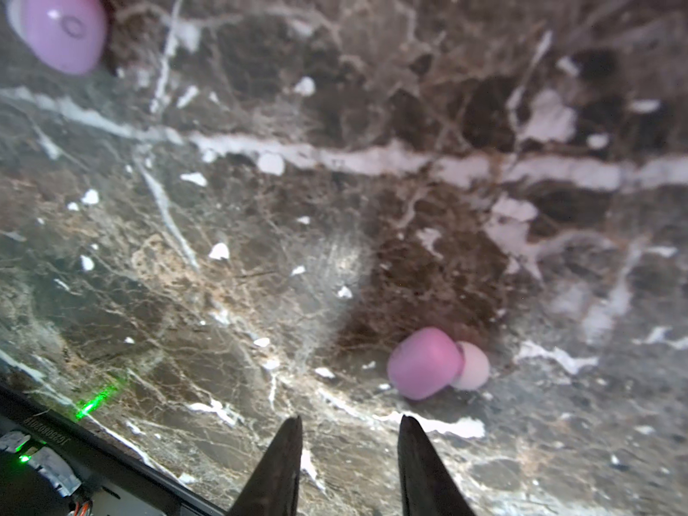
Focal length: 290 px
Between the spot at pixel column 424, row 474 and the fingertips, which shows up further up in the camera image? The fingertips.
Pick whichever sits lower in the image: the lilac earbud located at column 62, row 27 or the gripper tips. The gripper tips.
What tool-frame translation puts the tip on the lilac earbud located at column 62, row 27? Left 6.8 centimeters, then up 10.5 centimeters, then forward 2.7 centimeters.
